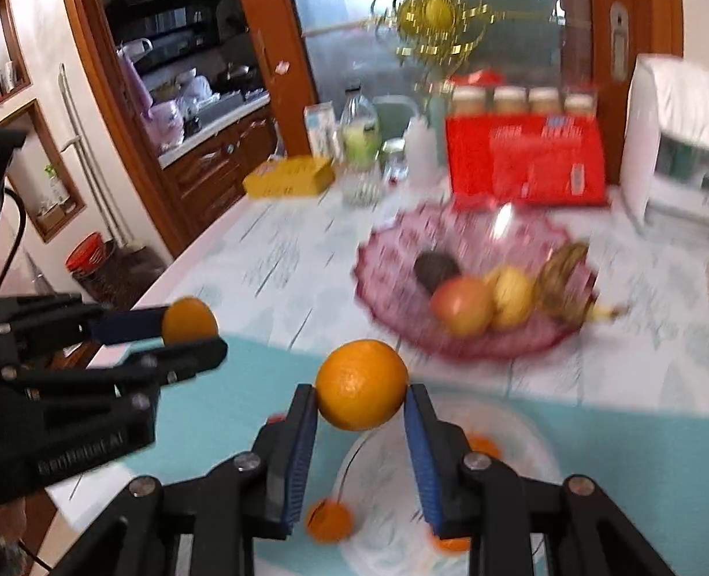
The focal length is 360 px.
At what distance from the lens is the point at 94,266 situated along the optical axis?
3.707 ft

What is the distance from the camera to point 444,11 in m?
0.50

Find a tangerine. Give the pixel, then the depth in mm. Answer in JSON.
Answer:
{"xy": [329, 523], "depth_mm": 234}

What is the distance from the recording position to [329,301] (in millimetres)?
467

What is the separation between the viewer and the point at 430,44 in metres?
0.56

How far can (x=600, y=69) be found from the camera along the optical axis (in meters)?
0.44

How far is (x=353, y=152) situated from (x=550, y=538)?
2.290 ft

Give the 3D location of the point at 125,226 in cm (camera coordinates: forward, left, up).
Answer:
(138.2, 106.8, 29.8)

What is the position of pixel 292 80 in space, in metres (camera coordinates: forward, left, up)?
(0.709, 0.144, 0.484)

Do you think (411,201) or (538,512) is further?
(411,201)

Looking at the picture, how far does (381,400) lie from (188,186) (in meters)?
1.58

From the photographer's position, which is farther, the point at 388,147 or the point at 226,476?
the point at 388,147

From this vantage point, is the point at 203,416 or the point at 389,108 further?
the point at 389,108

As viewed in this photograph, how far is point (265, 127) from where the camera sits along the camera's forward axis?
1808 millimetres

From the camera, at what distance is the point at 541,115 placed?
451 mm

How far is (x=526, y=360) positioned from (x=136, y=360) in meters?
0.35

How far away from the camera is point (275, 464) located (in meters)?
0.08

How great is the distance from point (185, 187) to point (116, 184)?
324mm
